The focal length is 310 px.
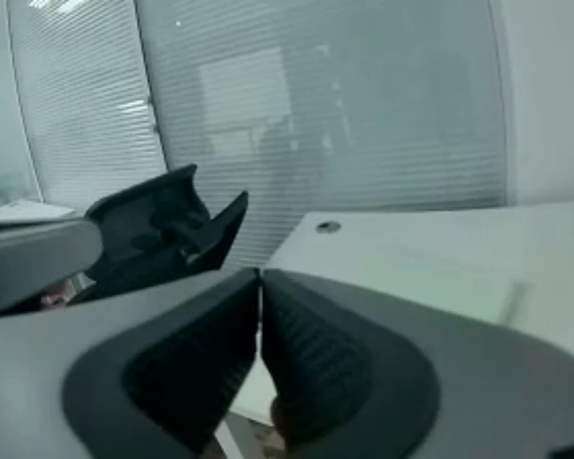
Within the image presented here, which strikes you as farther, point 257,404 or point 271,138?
point 271,138

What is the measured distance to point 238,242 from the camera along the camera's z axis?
44.14 inches

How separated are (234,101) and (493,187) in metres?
0.77

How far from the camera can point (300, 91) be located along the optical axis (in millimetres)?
789

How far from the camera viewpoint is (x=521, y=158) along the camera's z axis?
0.68 meters

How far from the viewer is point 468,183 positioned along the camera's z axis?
0.77 metres

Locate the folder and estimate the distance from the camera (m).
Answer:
(421,279), 0.582 m

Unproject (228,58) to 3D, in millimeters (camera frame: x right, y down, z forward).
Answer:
(-173, -496, 803)

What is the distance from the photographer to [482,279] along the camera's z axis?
1.768 ft

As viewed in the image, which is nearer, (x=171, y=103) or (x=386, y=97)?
(x=386, y=97)

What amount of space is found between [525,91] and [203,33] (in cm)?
91.3

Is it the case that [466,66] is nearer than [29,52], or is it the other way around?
[466,66]

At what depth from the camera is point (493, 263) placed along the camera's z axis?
0.57m

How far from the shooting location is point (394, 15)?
616 mm

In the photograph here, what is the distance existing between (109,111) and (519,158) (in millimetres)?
1387

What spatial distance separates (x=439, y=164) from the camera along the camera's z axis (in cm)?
76.9

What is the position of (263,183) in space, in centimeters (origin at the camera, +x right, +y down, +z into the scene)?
(-7.3, -14.1, 97.1)

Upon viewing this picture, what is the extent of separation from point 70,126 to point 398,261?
4.685ft
